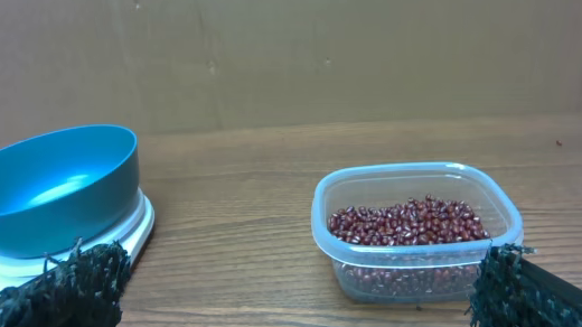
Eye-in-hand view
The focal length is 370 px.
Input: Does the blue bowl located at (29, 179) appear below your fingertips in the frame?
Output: No.
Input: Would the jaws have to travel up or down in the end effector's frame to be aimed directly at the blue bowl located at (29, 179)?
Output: Shift down.
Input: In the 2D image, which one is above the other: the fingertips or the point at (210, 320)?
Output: The fingertips appear above the point at (210, 320) in the 2D image.
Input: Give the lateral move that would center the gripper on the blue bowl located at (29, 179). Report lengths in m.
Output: Just about 0.307 m left.
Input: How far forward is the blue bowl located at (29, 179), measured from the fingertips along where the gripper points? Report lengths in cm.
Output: 26.6 cm ahead.
